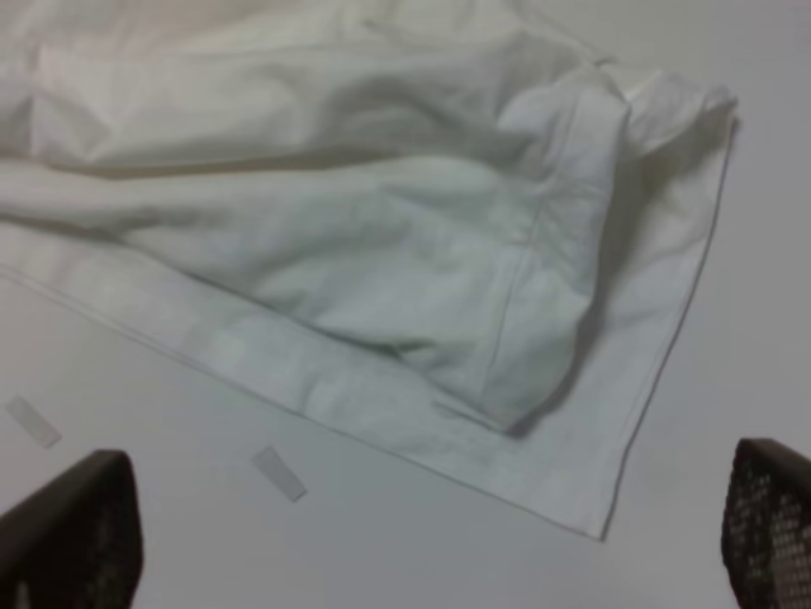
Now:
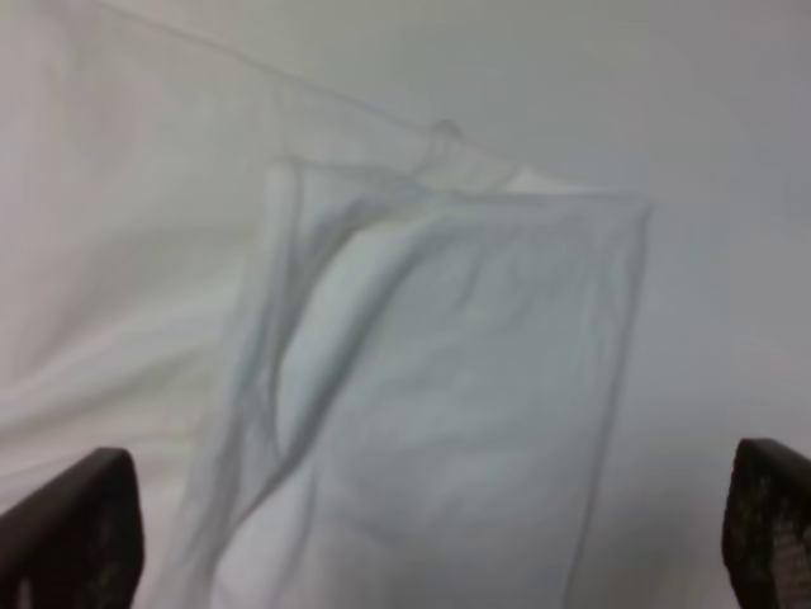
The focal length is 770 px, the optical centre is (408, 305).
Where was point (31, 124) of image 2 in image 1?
out of view
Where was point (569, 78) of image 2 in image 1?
out of view
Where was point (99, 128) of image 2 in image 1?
out of view
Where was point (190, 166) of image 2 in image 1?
out of view
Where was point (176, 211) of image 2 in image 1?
out of view
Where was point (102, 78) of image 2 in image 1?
out of view
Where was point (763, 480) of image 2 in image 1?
on the gripper
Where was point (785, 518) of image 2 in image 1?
on the gripper
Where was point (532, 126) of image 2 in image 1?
out of view
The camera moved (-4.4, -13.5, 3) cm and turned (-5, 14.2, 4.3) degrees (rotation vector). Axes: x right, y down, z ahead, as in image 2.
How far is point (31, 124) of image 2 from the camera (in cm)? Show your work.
Match in image 1: out of view, so can't triangulate
Estimated depth ≈ 28.9 cm
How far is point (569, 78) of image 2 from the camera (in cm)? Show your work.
Match in image 1: out of view, so can't triangulate
Estimated depth ≈ 34.3 cm
